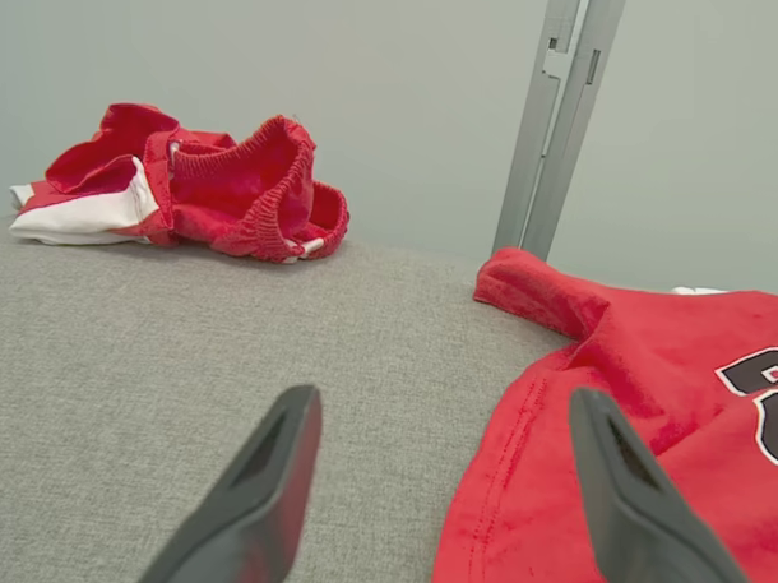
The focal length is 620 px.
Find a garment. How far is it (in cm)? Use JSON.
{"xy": [156, 185], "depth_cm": 36.9}
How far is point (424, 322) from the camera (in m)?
0.361
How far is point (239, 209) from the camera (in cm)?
38.5
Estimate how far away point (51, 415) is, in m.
0.255
